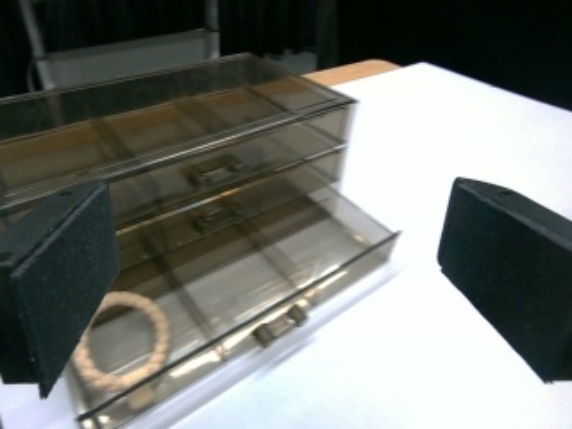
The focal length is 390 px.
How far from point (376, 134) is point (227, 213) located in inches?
11.08

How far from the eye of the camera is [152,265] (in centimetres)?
25.0

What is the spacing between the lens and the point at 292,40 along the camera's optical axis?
7.916 ft

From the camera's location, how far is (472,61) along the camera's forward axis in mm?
1063

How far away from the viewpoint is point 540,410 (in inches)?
8.88

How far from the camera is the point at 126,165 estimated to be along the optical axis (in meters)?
0.195

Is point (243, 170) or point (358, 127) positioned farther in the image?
point (358, 127)

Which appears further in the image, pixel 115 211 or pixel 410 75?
pixel 410 75

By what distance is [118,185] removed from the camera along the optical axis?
0.193 metres

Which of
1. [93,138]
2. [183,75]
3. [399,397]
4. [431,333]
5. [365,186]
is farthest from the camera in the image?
[365,186]

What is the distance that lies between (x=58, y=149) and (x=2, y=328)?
25.3 cm

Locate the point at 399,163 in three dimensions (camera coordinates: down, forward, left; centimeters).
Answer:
(-5.4, 42.6, -12.0)

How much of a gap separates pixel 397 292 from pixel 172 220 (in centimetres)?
16.5

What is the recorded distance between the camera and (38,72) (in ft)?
4.806

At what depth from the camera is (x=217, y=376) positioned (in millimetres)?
221

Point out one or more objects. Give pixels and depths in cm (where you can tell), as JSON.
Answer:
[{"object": "ring", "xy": [131, 344]}, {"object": "drawer", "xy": [265, 269], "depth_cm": 28.8}]

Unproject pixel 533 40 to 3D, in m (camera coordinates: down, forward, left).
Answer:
(-0.389, 0.912, -0.548)

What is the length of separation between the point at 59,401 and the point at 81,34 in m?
2.152
